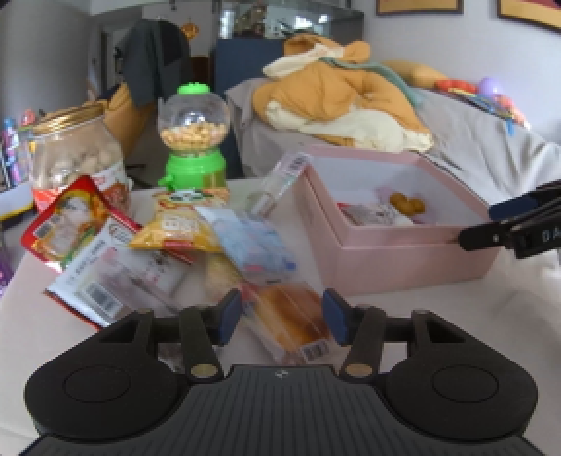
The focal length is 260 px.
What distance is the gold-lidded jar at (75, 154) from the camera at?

18.3 centimeters.

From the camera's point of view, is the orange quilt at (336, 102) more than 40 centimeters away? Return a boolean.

True

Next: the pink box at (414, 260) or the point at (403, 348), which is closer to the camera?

It looks like the point at (403, 348) is nearer.

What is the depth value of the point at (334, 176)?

Its depth is about 34.8 centimeters.

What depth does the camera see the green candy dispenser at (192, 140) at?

25.6 centimeters or so.

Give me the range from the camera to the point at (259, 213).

The point at (259, 213) sits about 26.4 centimeters away.

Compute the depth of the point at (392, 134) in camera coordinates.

Around 75.0 centimeters.

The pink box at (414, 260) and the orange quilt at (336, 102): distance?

Straight line: 83.1 centimeters.

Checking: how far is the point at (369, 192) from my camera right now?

That's 36.9 centimeters.

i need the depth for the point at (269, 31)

Depth: 126.8 centimeters.

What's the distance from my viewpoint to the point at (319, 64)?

It's 92.6 centimeters away.

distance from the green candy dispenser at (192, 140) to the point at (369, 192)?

Around 25.4 centimeters.

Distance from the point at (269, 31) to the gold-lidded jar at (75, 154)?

It's about 158.8 centimeters.

